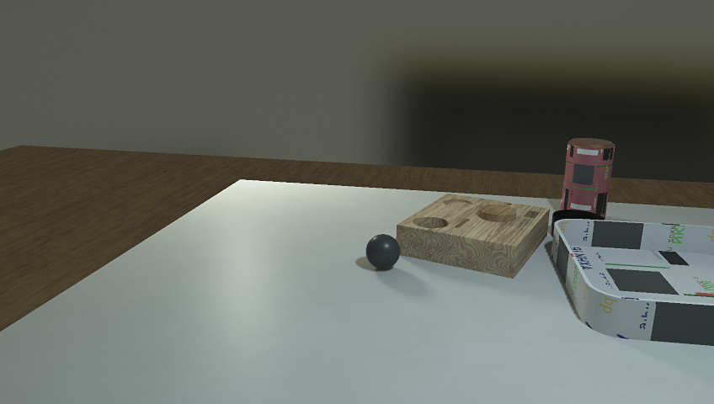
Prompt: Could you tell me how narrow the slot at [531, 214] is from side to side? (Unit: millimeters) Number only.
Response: 15

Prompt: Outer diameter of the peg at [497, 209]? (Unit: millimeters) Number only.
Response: 49

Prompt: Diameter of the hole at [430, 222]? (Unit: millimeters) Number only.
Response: 47

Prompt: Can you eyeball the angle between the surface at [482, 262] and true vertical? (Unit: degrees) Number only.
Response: 0

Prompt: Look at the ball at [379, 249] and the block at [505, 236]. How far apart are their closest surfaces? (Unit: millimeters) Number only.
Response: 28

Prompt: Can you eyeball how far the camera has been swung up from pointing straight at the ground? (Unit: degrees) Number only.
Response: 74

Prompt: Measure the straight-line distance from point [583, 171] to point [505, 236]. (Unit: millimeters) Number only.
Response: 237

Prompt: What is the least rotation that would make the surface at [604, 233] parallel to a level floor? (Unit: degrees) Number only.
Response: 90

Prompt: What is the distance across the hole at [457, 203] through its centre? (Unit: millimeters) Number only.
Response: 42

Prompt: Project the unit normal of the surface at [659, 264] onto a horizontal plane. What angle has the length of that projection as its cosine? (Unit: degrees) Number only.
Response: 90

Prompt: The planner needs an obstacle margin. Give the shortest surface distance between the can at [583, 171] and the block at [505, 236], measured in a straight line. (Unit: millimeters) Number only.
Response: 79

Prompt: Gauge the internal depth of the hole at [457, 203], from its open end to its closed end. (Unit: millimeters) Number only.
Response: 3

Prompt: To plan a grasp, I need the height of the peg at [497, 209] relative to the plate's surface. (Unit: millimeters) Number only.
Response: 10

